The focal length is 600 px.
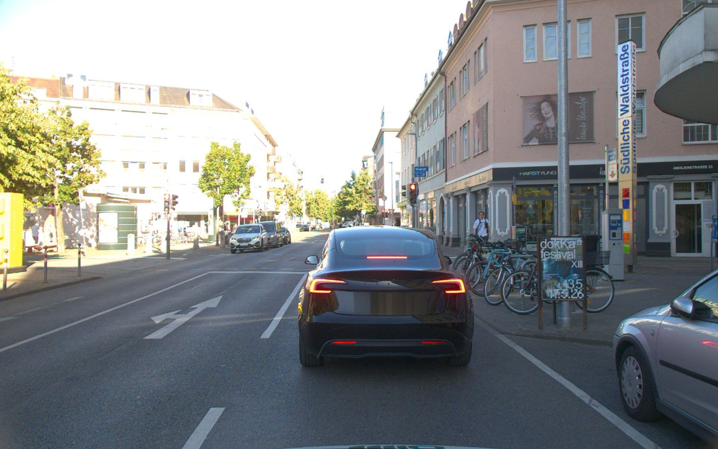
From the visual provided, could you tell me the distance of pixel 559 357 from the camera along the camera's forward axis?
690 centimetres

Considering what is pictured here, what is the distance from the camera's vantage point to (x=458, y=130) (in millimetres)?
35642

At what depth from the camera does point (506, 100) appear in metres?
27.3

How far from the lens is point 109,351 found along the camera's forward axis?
7266 millimetres

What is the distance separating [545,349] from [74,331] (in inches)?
262

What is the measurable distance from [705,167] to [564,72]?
1947 cm

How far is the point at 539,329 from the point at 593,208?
19.4 meters

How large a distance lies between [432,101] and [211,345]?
3983 centimetres

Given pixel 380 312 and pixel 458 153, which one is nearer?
pixel 380 312

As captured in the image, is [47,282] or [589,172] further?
[589,172]

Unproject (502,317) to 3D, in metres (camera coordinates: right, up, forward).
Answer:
(2.18, -1.47, 9.62)

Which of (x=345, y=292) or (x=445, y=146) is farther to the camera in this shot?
(x=445, y=146)

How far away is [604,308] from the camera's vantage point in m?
9.83

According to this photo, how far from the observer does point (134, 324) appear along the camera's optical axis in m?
9.33

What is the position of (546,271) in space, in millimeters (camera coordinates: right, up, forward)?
(2573, -688, 8548)

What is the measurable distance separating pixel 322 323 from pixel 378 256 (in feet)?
2.76

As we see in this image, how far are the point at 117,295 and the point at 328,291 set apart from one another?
9543 millimetres

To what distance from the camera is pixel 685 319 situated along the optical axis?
4.26 metres

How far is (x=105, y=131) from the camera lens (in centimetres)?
7732

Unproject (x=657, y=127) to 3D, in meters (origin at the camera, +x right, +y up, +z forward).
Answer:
(12.23, 3.75, 25.27)

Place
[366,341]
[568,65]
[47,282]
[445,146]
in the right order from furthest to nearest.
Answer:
[445,146]
[47,282]
[568,65]
[366,341]

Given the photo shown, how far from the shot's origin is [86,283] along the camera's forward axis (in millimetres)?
17332

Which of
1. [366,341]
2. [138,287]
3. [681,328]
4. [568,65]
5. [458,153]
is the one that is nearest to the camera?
[681,328]
